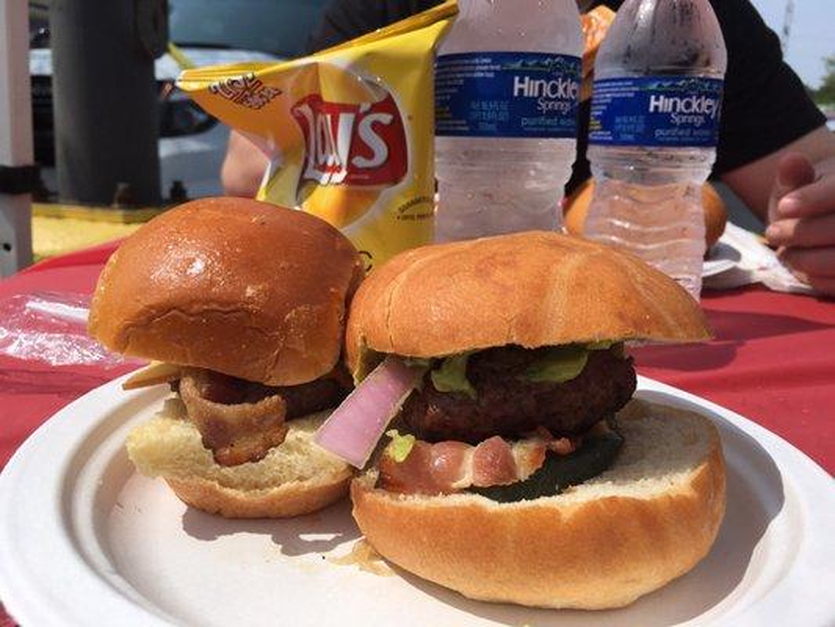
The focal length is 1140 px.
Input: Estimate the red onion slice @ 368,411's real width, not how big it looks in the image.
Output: 15 millimetres
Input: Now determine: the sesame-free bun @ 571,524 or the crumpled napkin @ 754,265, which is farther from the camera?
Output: the crumpled napkin
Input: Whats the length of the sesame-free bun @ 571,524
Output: 94 millimetres
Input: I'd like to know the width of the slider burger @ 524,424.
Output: 114 millimetres
